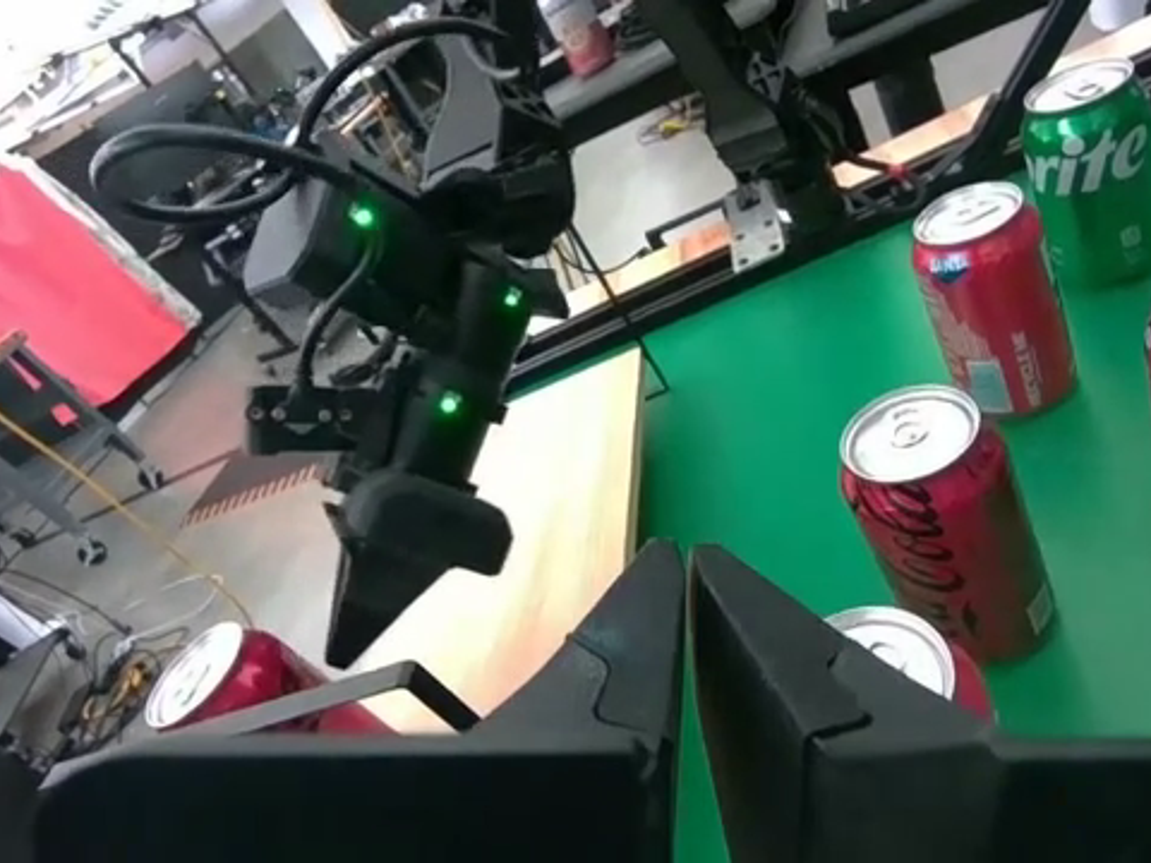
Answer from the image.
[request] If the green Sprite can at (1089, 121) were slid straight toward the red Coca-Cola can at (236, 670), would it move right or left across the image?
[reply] Left.
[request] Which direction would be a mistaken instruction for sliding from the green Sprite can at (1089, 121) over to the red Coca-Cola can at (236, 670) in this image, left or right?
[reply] Right.
